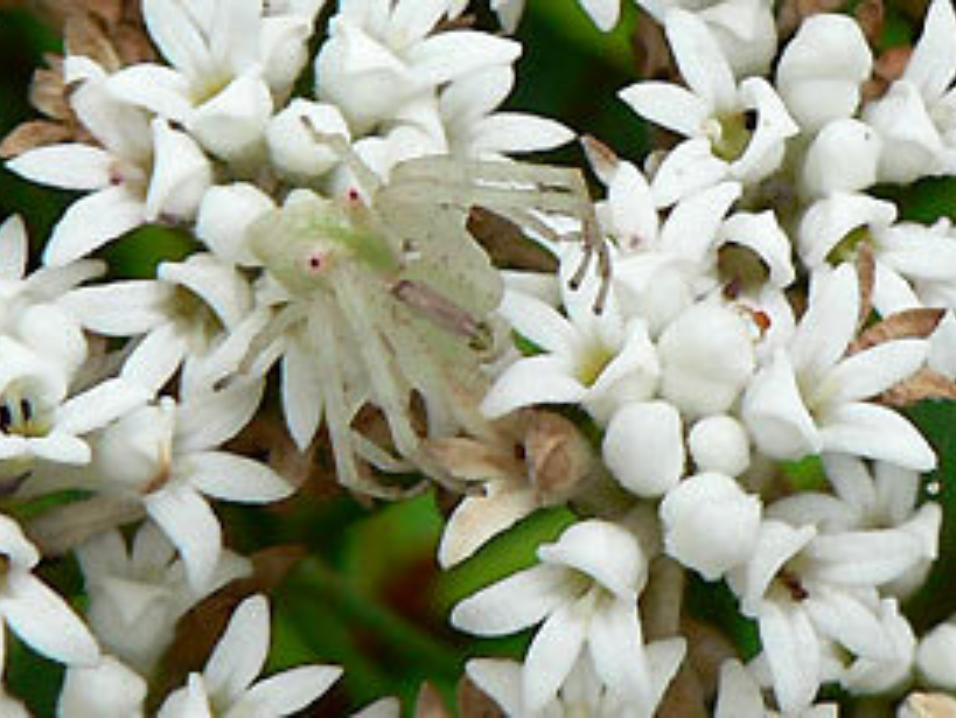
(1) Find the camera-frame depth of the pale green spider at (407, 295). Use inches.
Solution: 8.0 in, roughly.
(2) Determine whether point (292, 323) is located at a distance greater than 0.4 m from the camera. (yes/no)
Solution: no
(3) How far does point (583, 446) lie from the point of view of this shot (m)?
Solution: It's roughly 0.202 m from the lens.
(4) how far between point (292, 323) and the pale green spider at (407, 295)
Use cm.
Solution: It's about 0.5 cm.
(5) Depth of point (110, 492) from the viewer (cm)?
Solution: 20.6 cm or so.
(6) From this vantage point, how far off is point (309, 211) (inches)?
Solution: Around 8.0 in.
